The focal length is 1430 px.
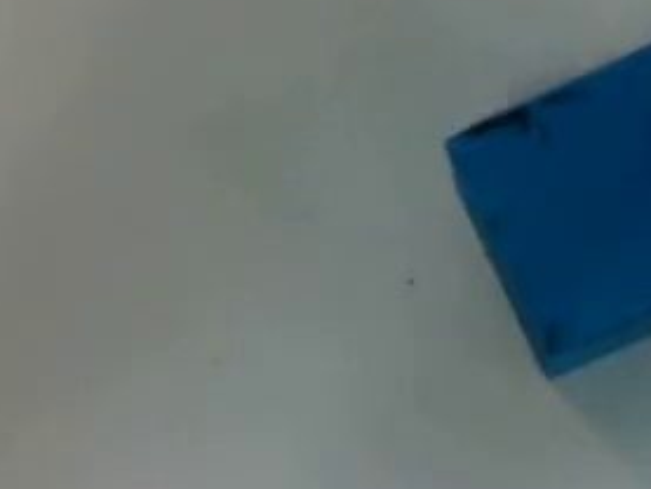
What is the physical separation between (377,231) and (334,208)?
0.01m

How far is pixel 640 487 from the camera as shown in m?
0.31

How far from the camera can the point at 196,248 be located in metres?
0.34

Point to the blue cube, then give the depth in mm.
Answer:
(609,205), 273 mm

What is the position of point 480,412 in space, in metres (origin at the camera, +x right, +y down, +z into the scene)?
(0.035, 0.038, 0.318)

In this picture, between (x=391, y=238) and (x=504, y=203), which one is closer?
(x=504, y=203)

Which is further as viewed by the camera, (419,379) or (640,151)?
(419,379)

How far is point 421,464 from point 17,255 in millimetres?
106

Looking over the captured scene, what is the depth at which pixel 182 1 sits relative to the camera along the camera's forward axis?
34.8 cm

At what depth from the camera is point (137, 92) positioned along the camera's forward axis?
34.5 centimetres

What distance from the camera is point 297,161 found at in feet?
1.10

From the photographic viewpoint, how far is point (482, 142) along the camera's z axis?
0.920 feet

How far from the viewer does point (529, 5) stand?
0.34 meters

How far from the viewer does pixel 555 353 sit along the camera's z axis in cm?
27.0

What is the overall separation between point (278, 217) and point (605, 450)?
92 millimetres

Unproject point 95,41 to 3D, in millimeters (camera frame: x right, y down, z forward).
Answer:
(-54, -48, 349)

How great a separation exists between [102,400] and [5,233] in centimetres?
4.6

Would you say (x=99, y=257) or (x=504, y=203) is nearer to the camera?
(x=504, y=203)
